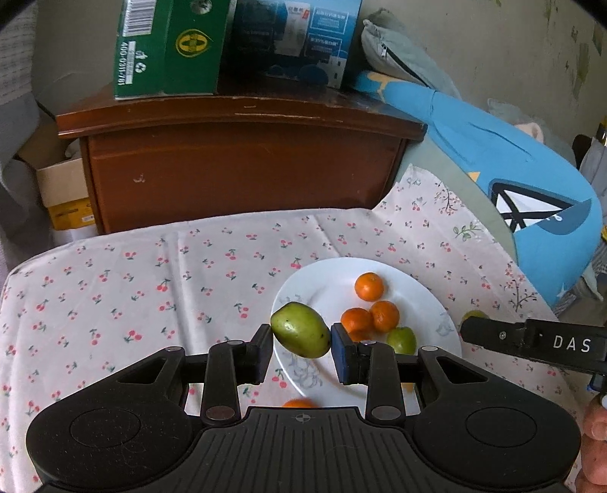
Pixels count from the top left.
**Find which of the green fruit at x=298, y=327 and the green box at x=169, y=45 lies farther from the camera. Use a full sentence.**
Of the green fruit at x=298, y=327 and the green box at x=169, y=45, the camera is farther from the green box.

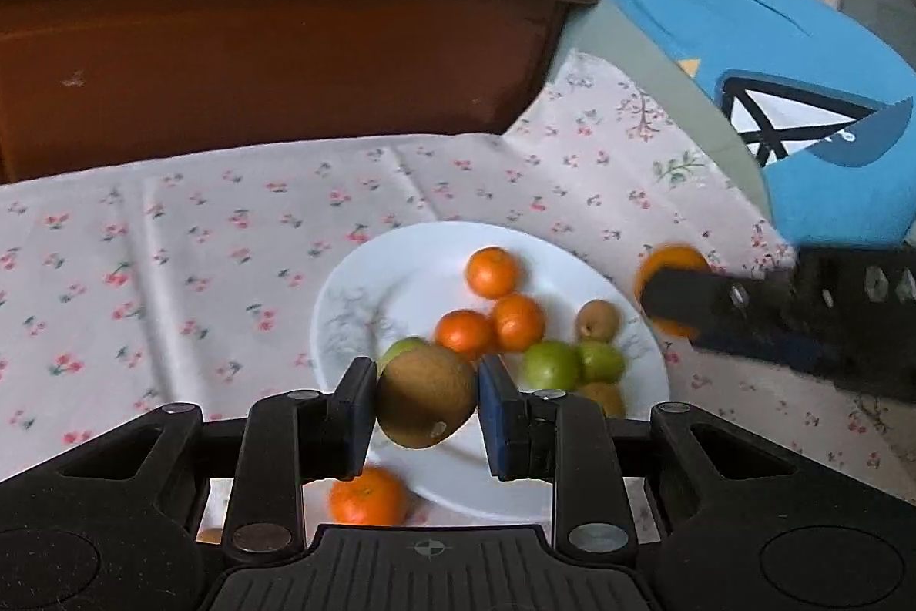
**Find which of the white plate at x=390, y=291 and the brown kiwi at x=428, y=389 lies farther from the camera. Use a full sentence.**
Of the white plate at x=390, y=291 and the brown kiwi at x=428, y=389, the camera is farther from the white plate.

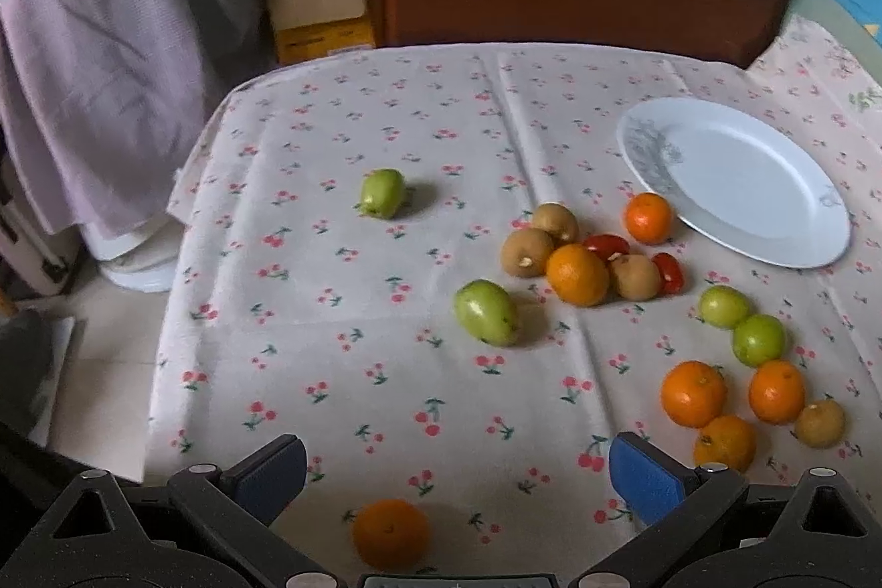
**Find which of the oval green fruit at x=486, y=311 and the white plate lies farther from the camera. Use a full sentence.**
Of the oval green fruit at x=486, y=311 and the white plate, the camera is farther from the white plate.

